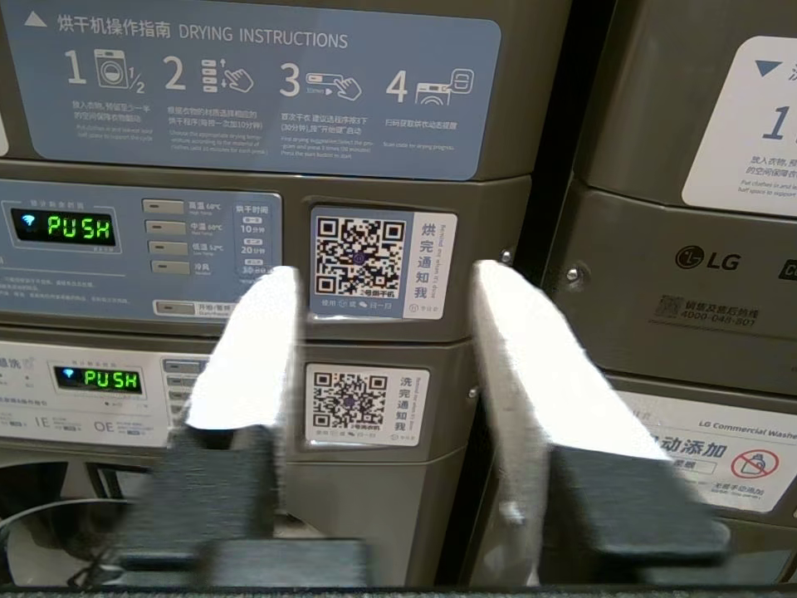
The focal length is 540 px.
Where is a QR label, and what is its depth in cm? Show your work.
Location: (363, 399)
Edges: (306, 401), (424, 408)
Size in pixels = sqrt((424 - 306)**2 + (408 - 401)**2) = 118 px
True size ~ 9.9 cm
Depth = focal length * true size / size in pixels = 540 * 9.9 / 118 = 45.3 cm
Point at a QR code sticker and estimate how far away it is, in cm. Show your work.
Location: (359, 243)
Edges: (314, 254), (402, 259)
Size in pixels = sqrt((402 - 314)**2 + (259 - 254)**2) = 88 px
True size ~ 6.2 cm
Depth = focal length * true size / size in pixels = 540 * 6.2 / 88 = 38.0 cm
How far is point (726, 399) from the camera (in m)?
0.400
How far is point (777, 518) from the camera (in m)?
0.453
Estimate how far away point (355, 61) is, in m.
0.313
